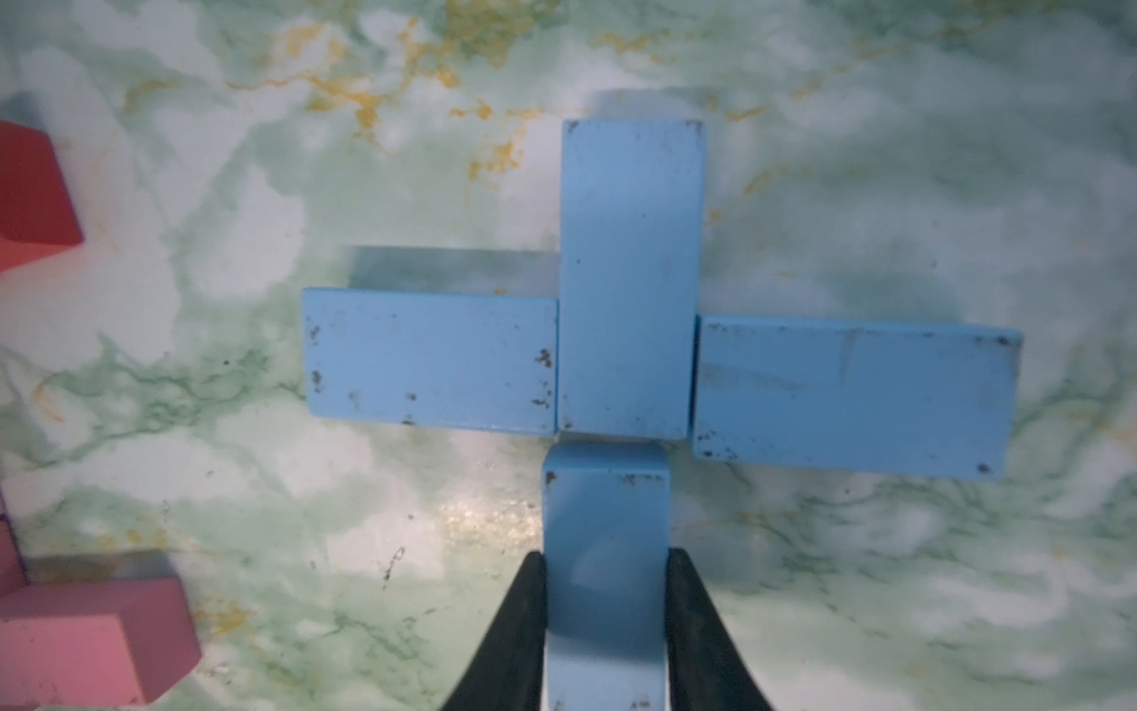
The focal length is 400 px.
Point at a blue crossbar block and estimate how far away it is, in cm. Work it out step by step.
Location: (431, 361)
Opposite edges: (304, 355), (556, 367)
Apparent span = √((556 - 304)² + (367 - 355)²) = 252 px
True span ≈ 5.9 cm
Distance from the camera = focal length · true span / apparent span = 400 · 5.9 / 252 = 9.4 cm
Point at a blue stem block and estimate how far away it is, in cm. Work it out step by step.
Location: (630, 276)
Opposite edges: (560, 274), (697, 281)
Apparent span = √((697 - 560)² + (281 - 274)²) = 137 px
True span ≈ 2.9 cm
Distance from the camera = focal length · true span / apparent span = 400 · 2.9 / 137 = 8.5 cm
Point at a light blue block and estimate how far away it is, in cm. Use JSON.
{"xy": [606, 510], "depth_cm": 8.6}
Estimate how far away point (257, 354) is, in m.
0.112
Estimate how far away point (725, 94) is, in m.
0.090
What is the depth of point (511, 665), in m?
0.065
